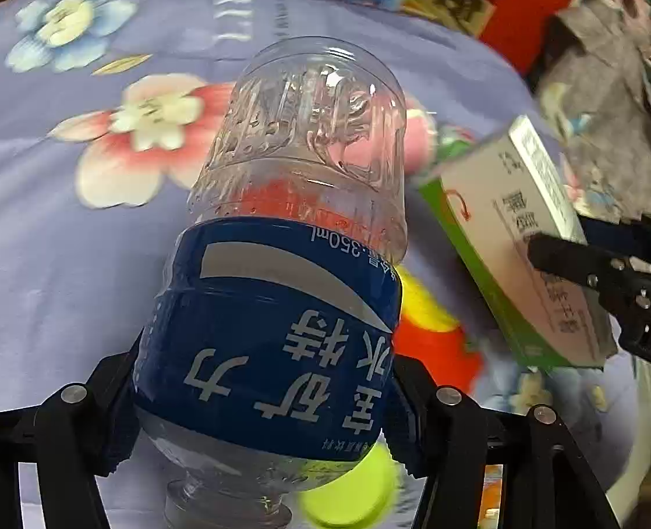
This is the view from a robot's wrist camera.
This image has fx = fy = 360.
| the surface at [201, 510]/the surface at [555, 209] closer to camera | The surface at [201, 510]. |
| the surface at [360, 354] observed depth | 71 mm. |
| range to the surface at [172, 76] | 258 mm. |
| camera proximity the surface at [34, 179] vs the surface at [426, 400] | The surface at [426, 400]. |
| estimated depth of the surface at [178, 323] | 66 mm. |
